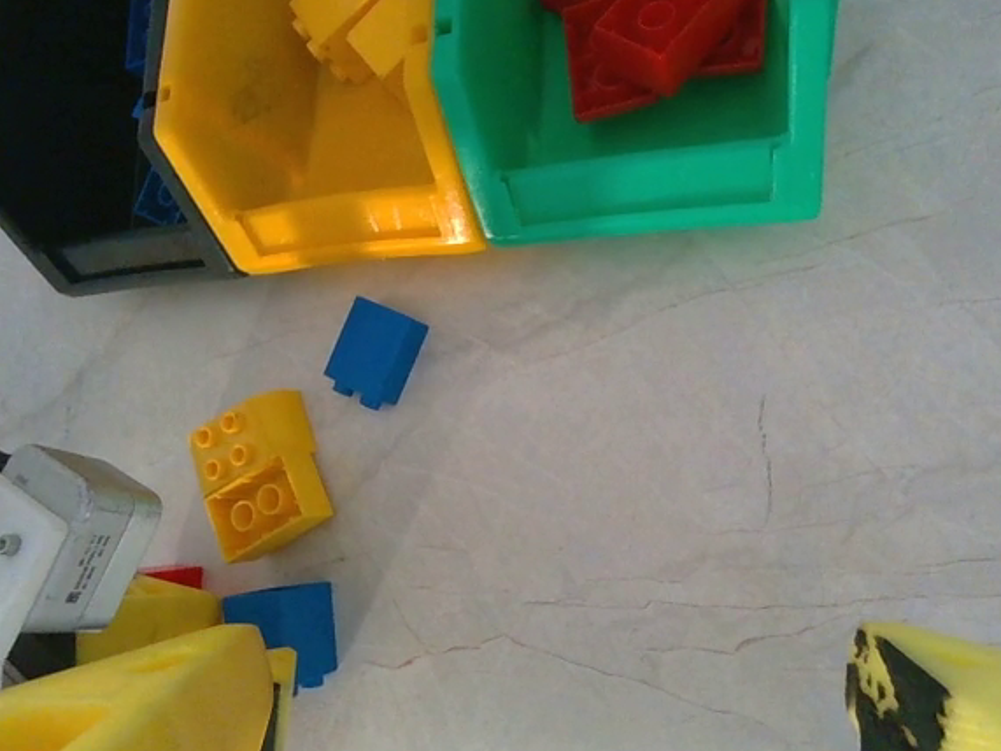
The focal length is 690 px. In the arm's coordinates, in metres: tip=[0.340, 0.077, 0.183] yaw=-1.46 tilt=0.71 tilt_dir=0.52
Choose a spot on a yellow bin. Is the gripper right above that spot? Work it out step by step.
Yellow bin: pixel (344, 223)
Going straight down, the gripper lands at: (705, 573)
Gap right in the picture ≈ -0.130 m
Gap up in the picture ≈ 0.139 m
Picture right, in the arm's axes = (cos(yaw), sin(yaw)) = (cos(-1.46), sin(-1.46)) = (0.111, -0.994)
Picture up, in the arm's axes = (-sin(yaw), cos(yaw)) = (0.994, 0.111)
Move = gap right × picture right + gap up × picture up = -0.130 × (0.111, -0.994) + 0.139 × (0.994, 0.111) = (0.124, 0.145) m
Goal = tip + move = (0.340, 0.077) + (0.124, 0.145) = (0.464, 0.222) m
Distance to move = √(0.124² + 0.145²) = 0.191 m
Lined up (within 0.02 m)? 0.191 ≥ 0.02, so no
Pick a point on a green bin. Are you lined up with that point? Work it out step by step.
Green bin: pixel (642, 190)
Going straight down, the gripper lands at: (705, 573)
Gap right in the picture ≈ -0.009 m
Gap up in the picture ≈ 0.131 m
Picture right, in the arm's axes = (cos(yaw), sin(yaw)) = (cos(-1.46), sin(-1.46)) = (0.111, -0.994)
Picture up, in the arm's axes = (-sin(yaw), cos(yaw)) = (0.994, 0.111)
Move = gap right × picture right + gap up × picture up = -0.009 × (0.111, -0.994) + 0.131 × (0.994, 0.111) = (0.129, 0.023) m
Goal = tip + move = (0.340, 0.077) + (0.129, 0.023) = (0.469, 0.100) m
Distance to move = √(0.129² + 0.023²) = 0.131 m
Lined up (within 0.02 m)? 0.131 ≥ 0.02, so no
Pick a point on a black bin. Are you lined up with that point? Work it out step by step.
Black bin: pixel (99, 255)
Going straight down, the gripper lands at: (705, 573)
Gap right in the picture ≈ -0.274 m
Gap up in the picture ≈ 0.149 m
Picture right, in the arm's axes = (cos(yaw), sin(yaw)) = (cos(-1.46), sin(-1.46)) = (0.111, -0.994)
Picture up, in the arm's axes = (-sin(yaw), cos(yaw)) = (0.994, 0.111)
Move = gap right × picture right + gap up × picture up = -0.274 × (0.111, -0.994) + 0.149 × (0.994, 0.111) = (0.118, 0.289) m
Goal = tip + move = (0.340, 0.077) + (0.118, 0.289) = (0.458, 0.366) m
Distance to move = √(0.118² + 0.289²) = 0.312 m
Lined up (within 0.02 m)? 0.312 ≥ 0.02, so no
